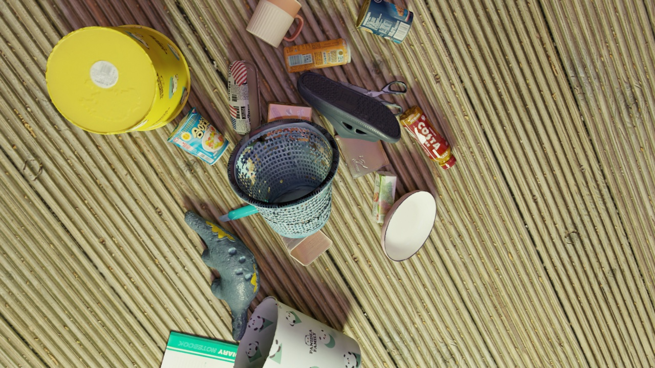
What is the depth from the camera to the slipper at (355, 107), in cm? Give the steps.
Opposite edges: (297, 89), (401, 137)
Real size across the line of sight ≈ 26.5 cm
Size in pixels = √((401 − 297)² + (137 − 89)²) = 115 px
Focal length ≈ 470 px
Depth = focal length × real size / size in pixels = 470 × 26.5 / 115 = 108.3 cm
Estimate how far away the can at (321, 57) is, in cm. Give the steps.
Opposite edges: (285, 61), (350, 50)
Real size across the line of sight ≈ 15.0 cm
Size in pixels = √((350 − 285)² + (61 − 50)²) = 66 px
Depth = focal length × real size / size in pixels = 470 × 15.0 / 66 = 106.8 cm
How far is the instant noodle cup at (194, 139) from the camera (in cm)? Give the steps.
Opposite edges: (179, 122), (221, 155)
Real size across the line of sight ≈ 12.1 cm
Size in pixels = √((221 − 179)² + (155 − 122)²) = 53 px
Depth = focal length × real size / size in pixels = 470 × 12.1 / 53 = 107.3 cm
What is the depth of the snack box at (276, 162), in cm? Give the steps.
Opposite edges: (235, 157), (319, 154)
Real size across the line of sight ≈ 19.7 cm
Size in pixels = √((319 − 235)² + (157 − 154)²) = 84 px
Depth = focal length × real size / size in pixels = 470 × 19.7 / 84 = 110.2 cm
